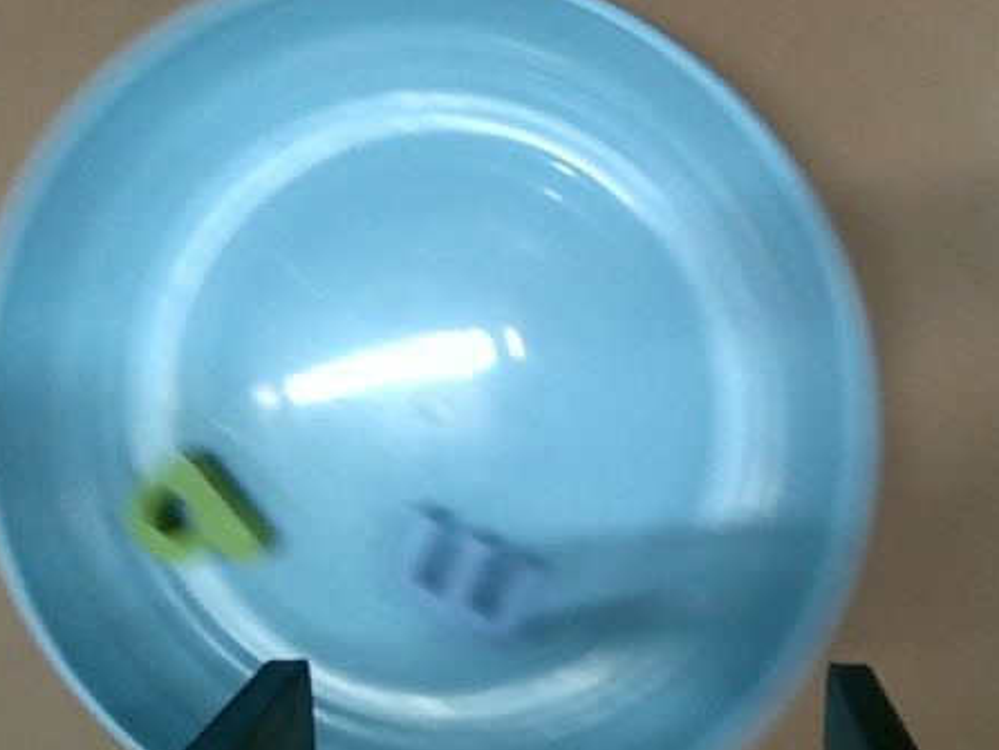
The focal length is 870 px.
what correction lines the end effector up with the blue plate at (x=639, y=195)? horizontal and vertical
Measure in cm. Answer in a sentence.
Slide 1.4 centimeters right and 10.2 centimeters up.
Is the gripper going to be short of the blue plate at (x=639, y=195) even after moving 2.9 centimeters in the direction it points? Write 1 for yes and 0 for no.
1
